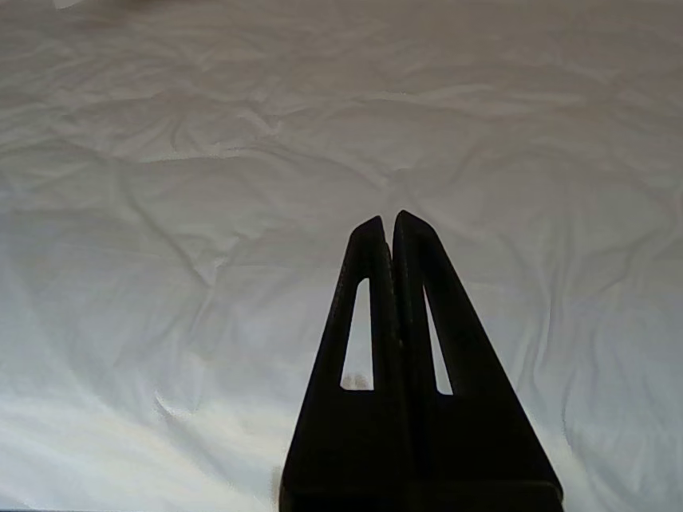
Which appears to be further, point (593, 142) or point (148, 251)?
point (593, 142)

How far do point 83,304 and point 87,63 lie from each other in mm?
532

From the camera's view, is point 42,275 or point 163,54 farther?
point 163,54

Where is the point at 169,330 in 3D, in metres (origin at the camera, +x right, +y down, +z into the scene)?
(-0.145, 0.063, 0.436)

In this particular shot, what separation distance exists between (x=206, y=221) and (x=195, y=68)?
15.19 inches

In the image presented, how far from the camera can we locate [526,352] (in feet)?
1.345

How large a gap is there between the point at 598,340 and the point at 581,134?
319 mm

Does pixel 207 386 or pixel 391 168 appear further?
pixel 391 168

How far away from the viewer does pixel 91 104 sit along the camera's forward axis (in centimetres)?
71.5

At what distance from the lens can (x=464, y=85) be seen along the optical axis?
2.409 ft

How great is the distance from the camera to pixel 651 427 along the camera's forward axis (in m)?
0.383

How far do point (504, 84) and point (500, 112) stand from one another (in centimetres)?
8.7

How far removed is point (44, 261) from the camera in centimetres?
48.9

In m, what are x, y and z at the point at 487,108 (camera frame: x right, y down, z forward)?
(0.195, -0.197, 0.686)

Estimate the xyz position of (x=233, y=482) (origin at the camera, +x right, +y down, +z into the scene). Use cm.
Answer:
(-8.4, 17.7, 40.2)

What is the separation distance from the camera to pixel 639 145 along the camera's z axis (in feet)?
2.003

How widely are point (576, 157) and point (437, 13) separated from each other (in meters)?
0.491

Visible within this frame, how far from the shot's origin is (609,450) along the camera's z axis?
0.379 meters

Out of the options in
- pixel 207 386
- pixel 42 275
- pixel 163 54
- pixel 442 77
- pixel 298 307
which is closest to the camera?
pixel 207 386

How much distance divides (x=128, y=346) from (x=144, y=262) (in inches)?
3.51

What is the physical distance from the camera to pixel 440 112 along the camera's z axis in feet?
2.227

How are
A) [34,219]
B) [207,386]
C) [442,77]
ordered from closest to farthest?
1. [207,386]
2. [34,219]
3. [442,77]

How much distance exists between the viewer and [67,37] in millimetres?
891
